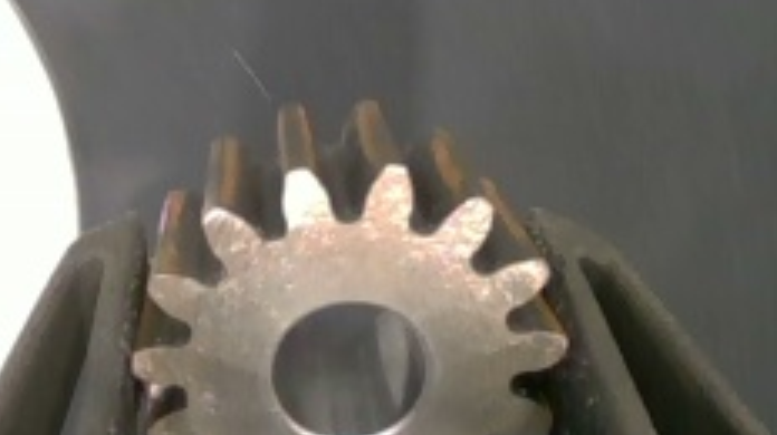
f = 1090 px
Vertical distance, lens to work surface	19 cm
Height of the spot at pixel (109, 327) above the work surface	9 cm
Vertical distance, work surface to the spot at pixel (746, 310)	0 cm
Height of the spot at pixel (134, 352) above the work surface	9 cm
